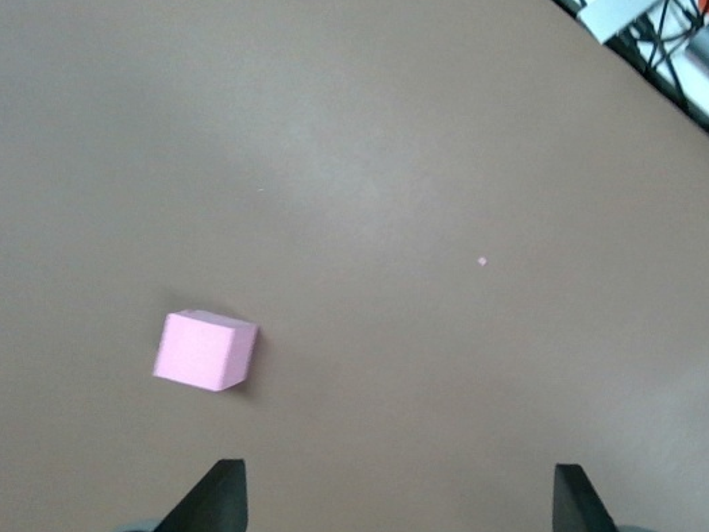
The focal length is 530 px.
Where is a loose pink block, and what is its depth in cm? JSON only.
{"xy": [203, 351], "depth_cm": 47.4}
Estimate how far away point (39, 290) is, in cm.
53.9
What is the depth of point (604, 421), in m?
0.517
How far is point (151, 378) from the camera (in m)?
0.535
